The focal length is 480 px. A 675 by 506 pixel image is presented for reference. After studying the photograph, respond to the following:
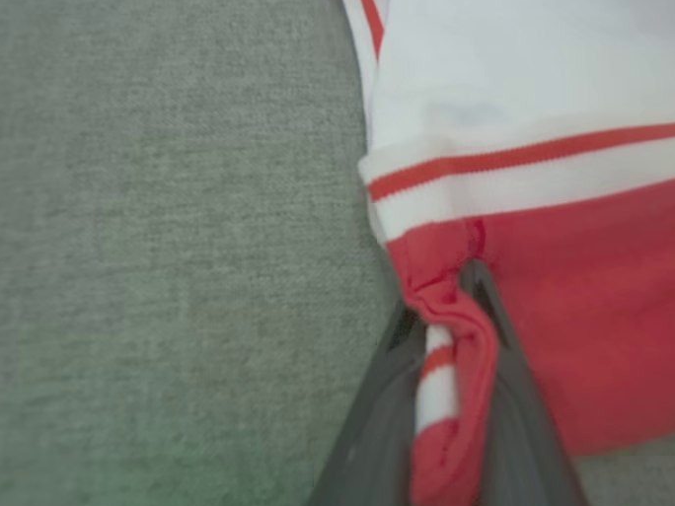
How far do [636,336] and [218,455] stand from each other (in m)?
0.081

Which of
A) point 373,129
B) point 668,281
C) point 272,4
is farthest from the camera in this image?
point 272,4

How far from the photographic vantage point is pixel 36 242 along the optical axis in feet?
0.361

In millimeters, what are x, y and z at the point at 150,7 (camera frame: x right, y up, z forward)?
(-49, 66, 142)

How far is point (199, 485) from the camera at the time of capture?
3.43 inches

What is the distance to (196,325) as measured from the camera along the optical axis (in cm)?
9.9

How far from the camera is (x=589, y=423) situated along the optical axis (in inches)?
3.16

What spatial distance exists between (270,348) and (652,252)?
0.080 metres

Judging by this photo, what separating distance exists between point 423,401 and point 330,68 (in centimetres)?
8.9

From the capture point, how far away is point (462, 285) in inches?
3.43

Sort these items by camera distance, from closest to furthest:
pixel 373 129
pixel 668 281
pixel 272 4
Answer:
pixel 668 281
pixel 373 129
pixel 272 4

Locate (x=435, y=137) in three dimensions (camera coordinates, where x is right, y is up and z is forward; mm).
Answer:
(21, 24, 100)

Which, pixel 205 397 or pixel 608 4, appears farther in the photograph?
pixel 608 4

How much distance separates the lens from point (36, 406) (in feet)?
0.314

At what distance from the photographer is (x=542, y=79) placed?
0.109 metres

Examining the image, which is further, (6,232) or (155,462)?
(6,232)

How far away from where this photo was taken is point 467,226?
0.299 feet

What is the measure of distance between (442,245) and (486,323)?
0.059 ft

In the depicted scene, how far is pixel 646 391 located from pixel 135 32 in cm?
14.9

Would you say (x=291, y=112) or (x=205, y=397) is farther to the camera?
(x=291, y=112)

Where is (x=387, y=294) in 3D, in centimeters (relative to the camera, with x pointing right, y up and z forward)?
(1.0, -0.8, 9.7)

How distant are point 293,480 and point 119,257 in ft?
0.185

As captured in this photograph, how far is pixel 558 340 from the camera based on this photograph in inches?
3.38
